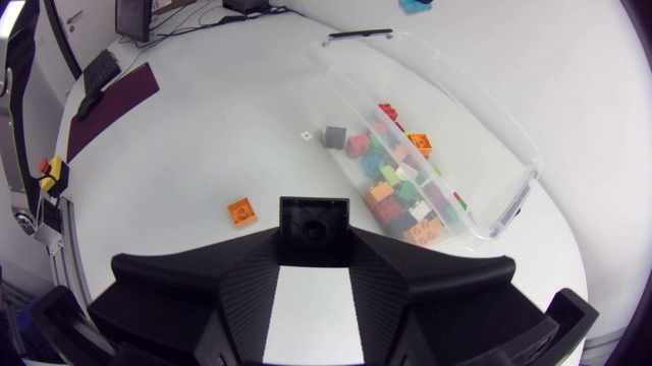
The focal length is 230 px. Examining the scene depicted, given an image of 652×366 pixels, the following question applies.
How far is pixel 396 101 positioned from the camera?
1.219ft

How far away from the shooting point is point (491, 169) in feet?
0.807

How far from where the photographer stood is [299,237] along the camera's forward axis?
0.101 m

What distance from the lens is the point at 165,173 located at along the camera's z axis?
13.49 inches

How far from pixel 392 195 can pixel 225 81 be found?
444 millimetres

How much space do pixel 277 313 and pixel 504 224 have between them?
0.263 metres

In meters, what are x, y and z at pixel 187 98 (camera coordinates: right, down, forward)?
(-0.292, -0.167, 0.450)

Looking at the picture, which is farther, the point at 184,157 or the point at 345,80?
the point at 184,157

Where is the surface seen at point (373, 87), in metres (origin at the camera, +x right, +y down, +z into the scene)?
(0.093, -0.137, 0.356)

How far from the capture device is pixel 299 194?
0.337 metres

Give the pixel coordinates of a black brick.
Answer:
(313,224)

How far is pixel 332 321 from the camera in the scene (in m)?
0.242

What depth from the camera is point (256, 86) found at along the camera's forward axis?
0.470 m

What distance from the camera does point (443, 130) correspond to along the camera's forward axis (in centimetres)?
30.7

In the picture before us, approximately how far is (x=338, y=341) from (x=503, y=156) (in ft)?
1.022

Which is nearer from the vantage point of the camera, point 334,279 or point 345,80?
point 345,80

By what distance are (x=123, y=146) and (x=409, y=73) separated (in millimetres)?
573

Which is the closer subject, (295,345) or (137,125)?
(295,345)
